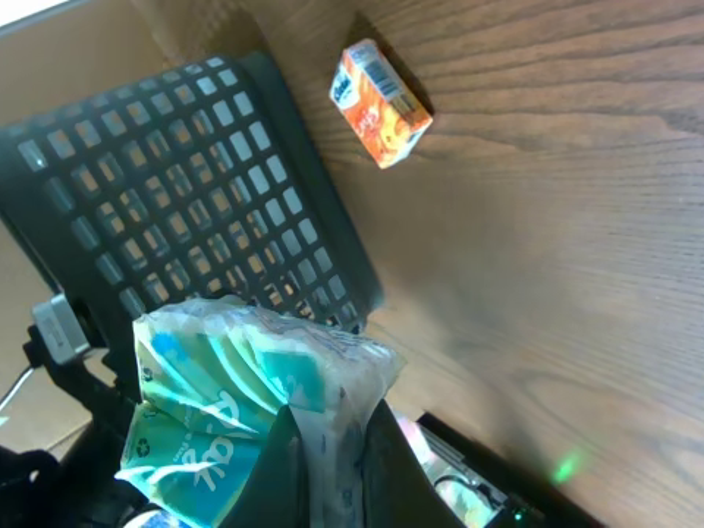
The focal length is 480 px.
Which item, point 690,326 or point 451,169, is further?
point 451,169

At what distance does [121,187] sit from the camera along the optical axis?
0.394 metres

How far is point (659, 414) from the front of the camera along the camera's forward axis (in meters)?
0.307

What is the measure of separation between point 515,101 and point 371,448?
0.779 feet

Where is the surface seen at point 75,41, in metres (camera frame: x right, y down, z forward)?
(-0.441, -0.355, 0.724)

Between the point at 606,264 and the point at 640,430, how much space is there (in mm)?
135

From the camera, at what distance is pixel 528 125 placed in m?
0.263

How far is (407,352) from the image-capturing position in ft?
2.024

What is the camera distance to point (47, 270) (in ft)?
1.179

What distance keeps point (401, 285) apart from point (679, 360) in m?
0.279

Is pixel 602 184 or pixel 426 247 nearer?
pixel 602 184

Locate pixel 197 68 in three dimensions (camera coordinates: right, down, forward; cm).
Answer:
(-14.6, -18.5, 43.8)

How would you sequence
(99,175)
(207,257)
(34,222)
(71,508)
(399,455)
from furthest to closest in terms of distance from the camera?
(207,257) > (99,175) > (34,222) > (71,508) > (399,455)

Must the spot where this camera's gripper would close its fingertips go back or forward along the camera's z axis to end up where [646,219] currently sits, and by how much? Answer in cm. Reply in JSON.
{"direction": "forward", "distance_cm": 14.4}

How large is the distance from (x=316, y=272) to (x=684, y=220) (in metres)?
0.346

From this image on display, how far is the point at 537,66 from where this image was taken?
0.783 ft

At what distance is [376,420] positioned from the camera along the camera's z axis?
0.262 ft

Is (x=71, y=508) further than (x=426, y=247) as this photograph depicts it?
No

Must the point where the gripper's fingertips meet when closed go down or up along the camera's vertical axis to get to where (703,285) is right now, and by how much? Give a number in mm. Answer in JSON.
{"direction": "up", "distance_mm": 24}

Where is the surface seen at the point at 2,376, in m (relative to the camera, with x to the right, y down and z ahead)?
(-0.574, 0.184, 0.740)

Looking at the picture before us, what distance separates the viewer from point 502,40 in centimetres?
24.6

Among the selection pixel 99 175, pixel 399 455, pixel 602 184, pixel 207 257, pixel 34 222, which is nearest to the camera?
pixel 399 455

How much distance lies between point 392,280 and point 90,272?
30.1 centimetres

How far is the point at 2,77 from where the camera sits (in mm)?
682

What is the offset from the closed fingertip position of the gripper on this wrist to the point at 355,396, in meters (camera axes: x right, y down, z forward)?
(0.007, -0.012, -0.012)

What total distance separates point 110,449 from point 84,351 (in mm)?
63

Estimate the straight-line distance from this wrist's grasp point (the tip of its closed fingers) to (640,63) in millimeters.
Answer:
200
